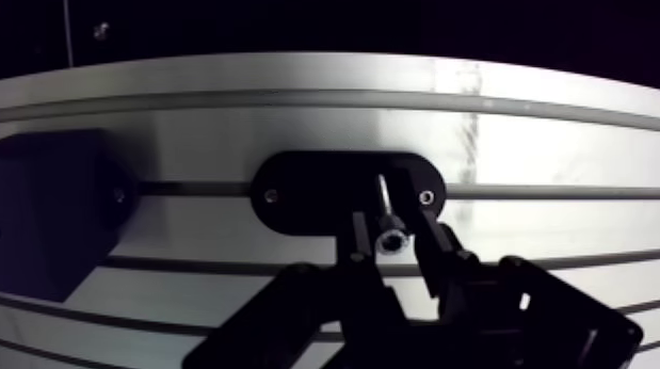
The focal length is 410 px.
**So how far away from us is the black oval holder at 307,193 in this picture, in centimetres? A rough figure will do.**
Roughly 21 cm.

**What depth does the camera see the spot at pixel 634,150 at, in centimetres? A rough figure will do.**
It's roughly 22 cm from the lens.

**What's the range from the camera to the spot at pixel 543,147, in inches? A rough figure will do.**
9 in.

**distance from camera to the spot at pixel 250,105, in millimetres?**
212 mm, roughly.

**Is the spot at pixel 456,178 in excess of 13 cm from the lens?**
Yep.

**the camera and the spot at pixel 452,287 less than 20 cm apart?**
Yep.

